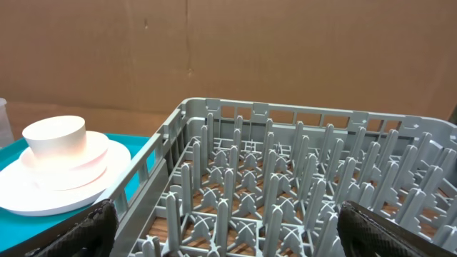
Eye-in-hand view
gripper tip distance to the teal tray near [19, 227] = 0.339 metres.
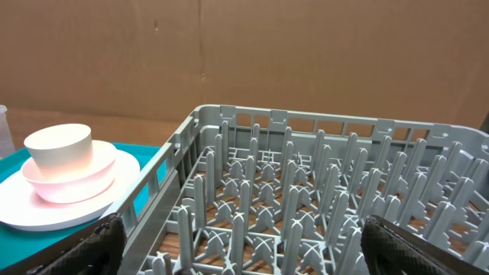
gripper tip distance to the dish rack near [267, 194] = 0.276 metres.
